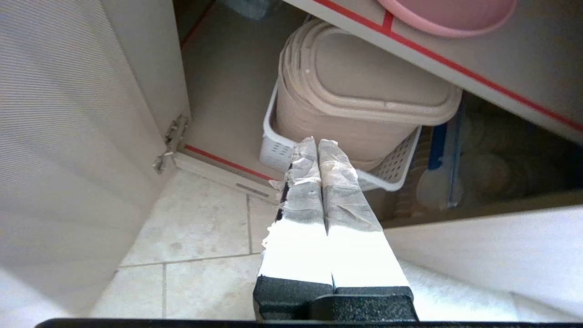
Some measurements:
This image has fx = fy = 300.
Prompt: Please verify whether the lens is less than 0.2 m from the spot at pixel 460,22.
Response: no

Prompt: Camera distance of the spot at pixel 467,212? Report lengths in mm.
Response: It's roughly 343 mm from the lens.

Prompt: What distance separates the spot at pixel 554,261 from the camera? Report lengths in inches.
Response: Its depth is about 14.7 in.

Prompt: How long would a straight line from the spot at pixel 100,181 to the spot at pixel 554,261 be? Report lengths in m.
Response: About 0.567 m.

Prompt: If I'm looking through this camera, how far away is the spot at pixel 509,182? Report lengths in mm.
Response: Somewhere near 553 mm.

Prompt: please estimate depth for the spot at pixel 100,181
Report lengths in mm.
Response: Approximately 338 mm.

